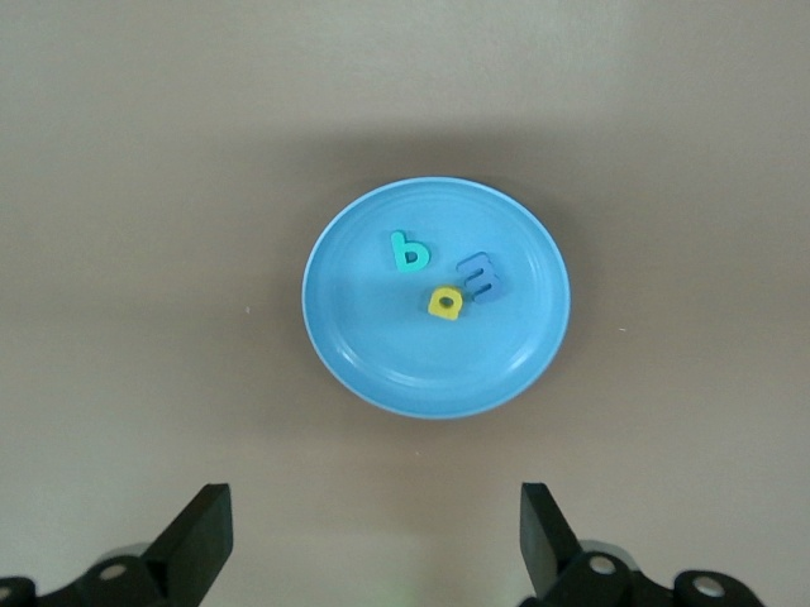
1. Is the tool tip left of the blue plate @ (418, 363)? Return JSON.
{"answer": true}
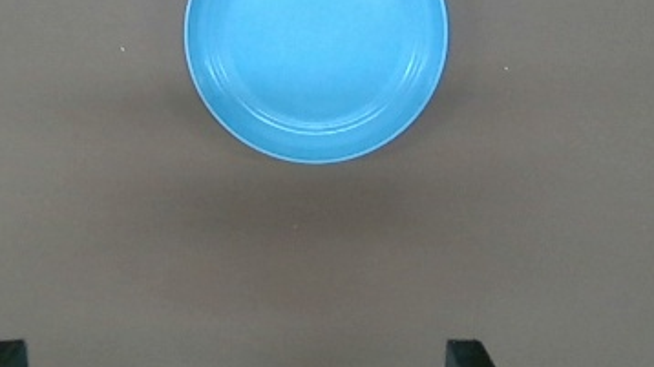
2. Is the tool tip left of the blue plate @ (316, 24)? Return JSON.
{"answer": true}
